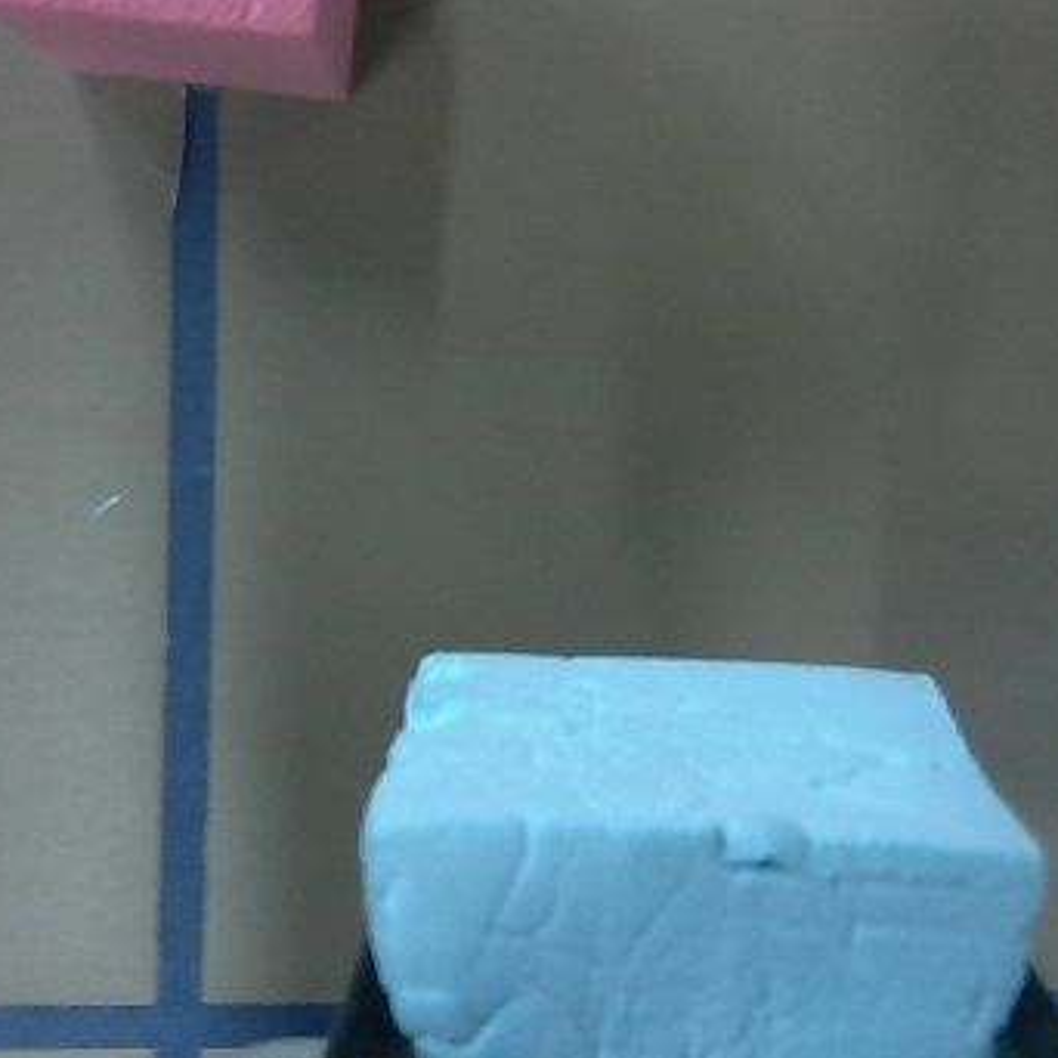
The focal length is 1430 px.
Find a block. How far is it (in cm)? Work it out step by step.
Position in the image: (700, 914)
Endpoints: (369, 917), (1034, 917)
Size in pixels = 1034 - 369 = 665 px
True size ≈ 5.6 cm
Distance from the camera = focal length * true size / size in pixels = 1430 * 5.6 / 665 = 12.0 cm
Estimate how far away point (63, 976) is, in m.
0.31
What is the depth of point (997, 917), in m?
0.12
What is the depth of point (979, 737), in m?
0.32
